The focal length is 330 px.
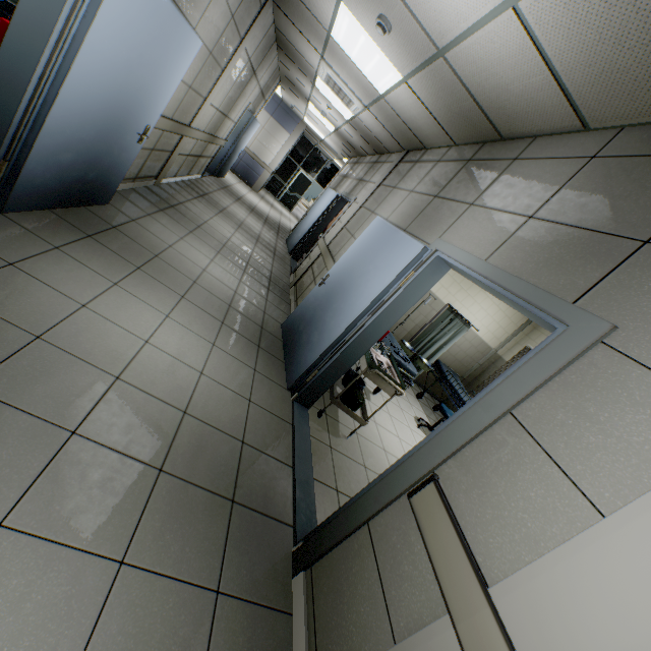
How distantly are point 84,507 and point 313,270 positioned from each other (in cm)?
502

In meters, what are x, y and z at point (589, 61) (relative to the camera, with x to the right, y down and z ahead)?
(1.50, -1.50, 1.85)

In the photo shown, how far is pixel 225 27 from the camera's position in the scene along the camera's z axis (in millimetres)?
4078

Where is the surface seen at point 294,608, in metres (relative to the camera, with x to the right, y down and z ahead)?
(-0.18, 1.60, 1.84)

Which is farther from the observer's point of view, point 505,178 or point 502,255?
point 505,178

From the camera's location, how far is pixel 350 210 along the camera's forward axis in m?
6.62

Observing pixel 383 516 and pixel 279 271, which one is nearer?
pixel 383 516

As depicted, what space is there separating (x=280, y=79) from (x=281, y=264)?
596 centimetres

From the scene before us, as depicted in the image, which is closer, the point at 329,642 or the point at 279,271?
the point at 329,642

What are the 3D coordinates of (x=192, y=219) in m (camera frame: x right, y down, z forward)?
(-2.30, -1.84, 5.64)

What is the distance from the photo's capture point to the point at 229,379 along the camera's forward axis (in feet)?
9.87

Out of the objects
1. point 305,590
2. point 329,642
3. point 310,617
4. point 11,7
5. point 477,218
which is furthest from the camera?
point 11,7

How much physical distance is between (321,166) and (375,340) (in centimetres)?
1570

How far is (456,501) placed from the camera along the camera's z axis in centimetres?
150

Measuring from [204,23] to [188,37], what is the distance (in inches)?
33.6

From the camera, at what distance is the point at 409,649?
1.27 m

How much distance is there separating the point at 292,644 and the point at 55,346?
219 cm

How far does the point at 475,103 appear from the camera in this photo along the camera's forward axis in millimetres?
3020

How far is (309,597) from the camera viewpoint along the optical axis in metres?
1.83

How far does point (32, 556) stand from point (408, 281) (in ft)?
9.62

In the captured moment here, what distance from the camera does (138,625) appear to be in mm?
1358

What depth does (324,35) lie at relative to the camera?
14.3 feet

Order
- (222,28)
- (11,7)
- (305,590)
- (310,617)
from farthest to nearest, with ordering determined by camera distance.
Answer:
1. (11,7)
2. (222,28)
3. (305,590)
4. (310,617)
